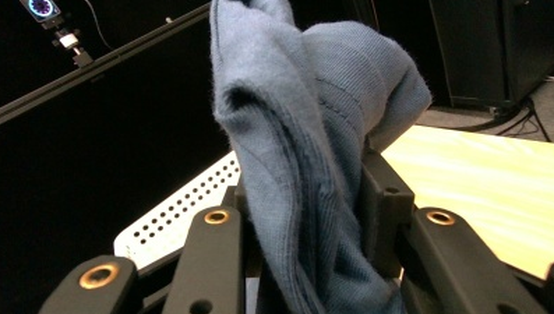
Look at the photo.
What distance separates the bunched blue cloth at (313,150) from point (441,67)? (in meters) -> 1.542
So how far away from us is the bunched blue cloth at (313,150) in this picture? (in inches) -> 2.7
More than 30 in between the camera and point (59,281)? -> yes
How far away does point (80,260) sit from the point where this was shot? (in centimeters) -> 118.4
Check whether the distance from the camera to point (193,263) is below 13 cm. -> yes
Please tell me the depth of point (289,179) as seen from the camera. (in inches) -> 2.6
